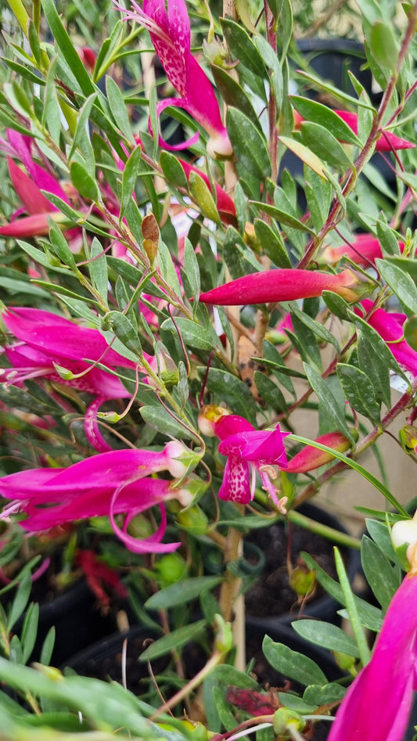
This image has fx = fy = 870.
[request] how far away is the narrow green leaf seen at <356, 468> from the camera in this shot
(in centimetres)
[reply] ~12.0 cm
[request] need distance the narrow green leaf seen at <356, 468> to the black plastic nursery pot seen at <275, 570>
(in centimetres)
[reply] ~16.2 cm
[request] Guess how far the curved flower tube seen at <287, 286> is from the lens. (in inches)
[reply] ~4.9 in
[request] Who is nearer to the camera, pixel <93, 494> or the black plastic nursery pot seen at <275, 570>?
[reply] pixel <93, 494>
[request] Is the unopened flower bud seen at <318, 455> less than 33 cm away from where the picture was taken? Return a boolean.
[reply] true
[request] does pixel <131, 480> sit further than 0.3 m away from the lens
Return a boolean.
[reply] false
